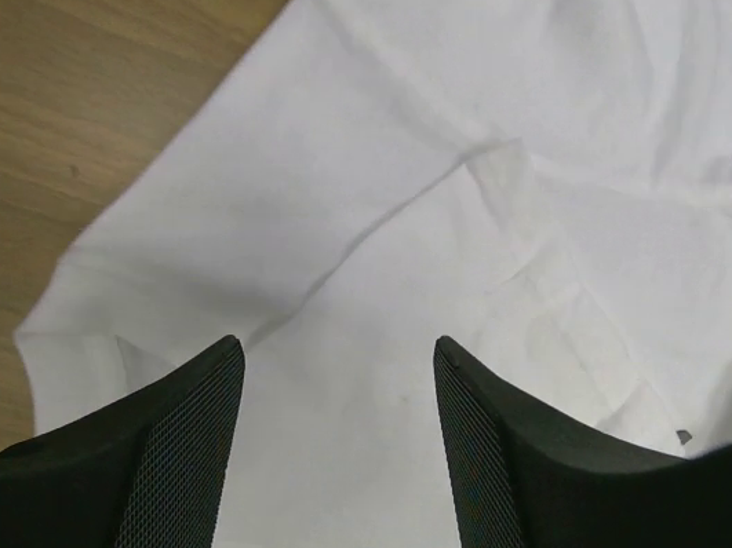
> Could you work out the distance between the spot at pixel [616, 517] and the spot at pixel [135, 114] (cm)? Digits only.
18.8
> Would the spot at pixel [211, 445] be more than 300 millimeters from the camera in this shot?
No
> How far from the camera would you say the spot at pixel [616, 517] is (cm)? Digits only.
4.9
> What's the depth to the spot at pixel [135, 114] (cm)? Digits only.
18.6
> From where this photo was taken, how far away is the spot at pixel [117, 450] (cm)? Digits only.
7.4
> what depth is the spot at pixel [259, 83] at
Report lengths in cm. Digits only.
19.6
